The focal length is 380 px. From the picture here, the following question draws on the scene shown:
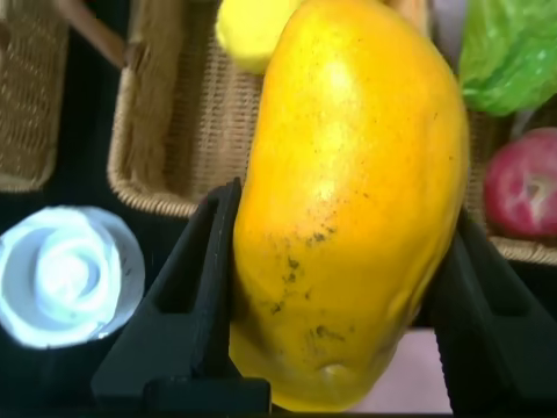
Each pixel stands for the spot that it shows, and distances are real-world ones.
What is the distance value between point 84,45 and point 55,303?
0.204 m

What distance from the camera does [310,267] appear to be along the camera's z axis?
8.9 centimetres

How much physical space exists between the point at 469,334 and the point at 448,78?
0.063m

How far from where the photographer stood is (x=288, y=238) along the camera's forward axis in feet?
0.291

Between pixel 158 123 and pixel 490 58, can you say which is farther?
pixel 158 123

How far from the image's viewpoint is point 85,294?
282mm

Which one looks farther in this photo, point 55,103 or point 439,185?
point 55,103

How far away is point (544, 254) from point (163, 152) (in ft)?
0.864

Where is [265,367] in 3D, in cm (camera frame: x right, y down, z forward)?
(-0.4, 4.7, 11.1)

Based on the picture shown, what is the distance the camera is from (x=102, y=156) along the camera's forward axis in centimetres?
30.8

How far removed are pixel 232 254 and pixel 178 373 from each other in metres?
0.039

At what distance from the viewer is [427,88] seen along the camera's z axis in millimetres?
84

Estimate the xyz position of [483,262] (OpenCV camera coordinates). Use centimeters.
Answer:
(5.5, 1.4, 9.8)

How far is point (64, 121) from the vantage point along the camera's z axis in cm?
31.2

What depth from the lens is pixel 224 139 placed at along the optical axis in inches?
11.62

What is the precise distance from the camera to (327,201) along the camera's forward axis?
8.4 cm

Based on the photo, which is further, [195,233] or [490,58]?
[490,58]
